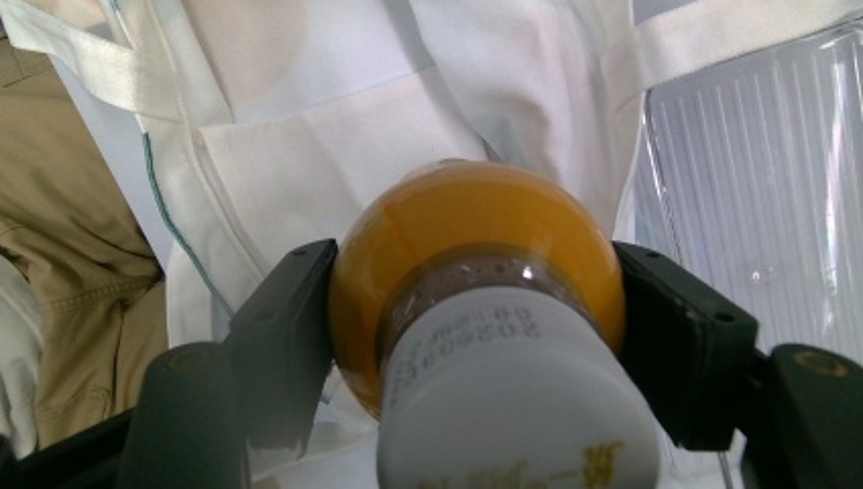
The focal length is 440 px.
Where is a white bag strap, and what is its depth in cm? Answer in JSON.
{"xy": [125, 76], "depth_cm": 17.0}
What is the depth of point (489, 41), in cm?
18.6
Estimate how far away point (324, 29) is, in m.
0.248
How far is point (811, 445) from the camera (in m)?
0.053
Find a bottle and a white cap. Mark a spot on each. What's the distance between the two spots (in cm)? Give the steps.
Bottle: pixel (477, 318), depth ≈ 5.9 cm
White cap: pixel (515, 412), depth ≈ 5.3 cm
Gap across the image ≈ 1.1 cm
Depth gap = 5.9 - 5.3 = 0.6 cm
Total distance = √(gap across the image² + depth gap²) = √(1.1² + 0.6²) = 1.3 cm
